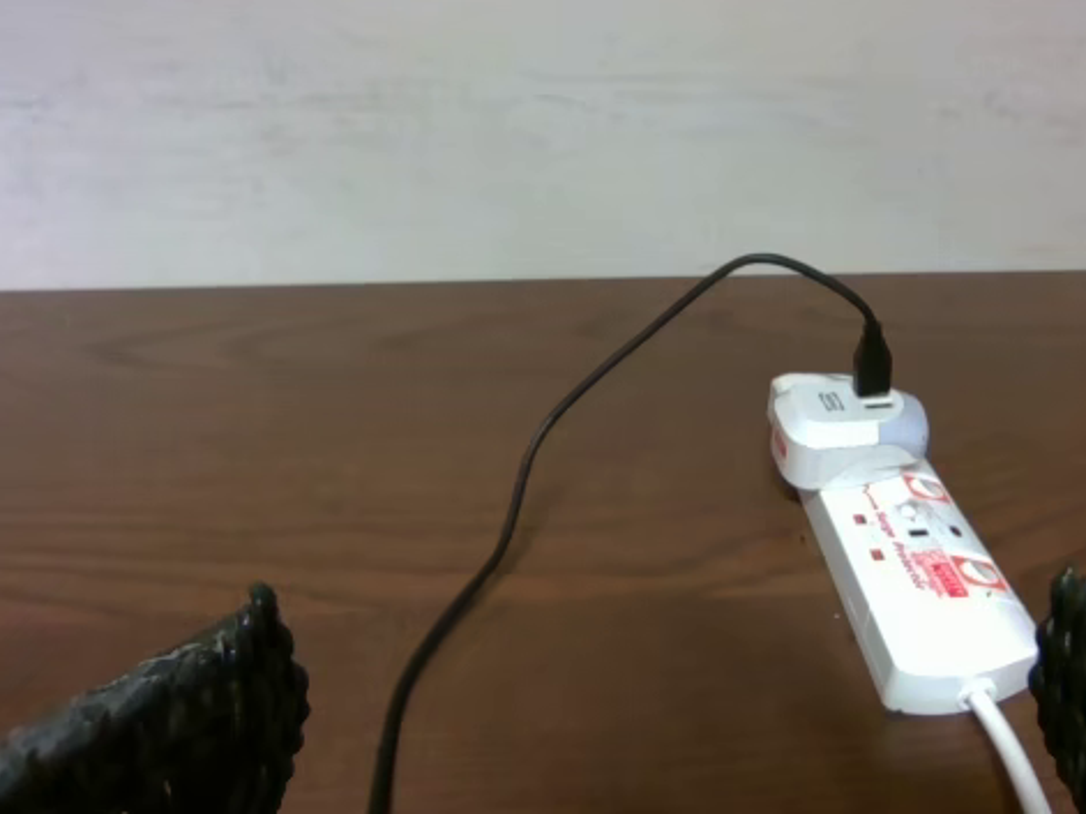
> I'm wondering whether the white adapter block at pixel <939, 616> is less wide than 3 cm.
No.
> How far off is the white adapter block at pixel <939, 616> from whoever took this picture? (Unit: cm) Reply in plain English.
The scene depth at the white adapter block at pixel <939, 616> is 27.5 cm.
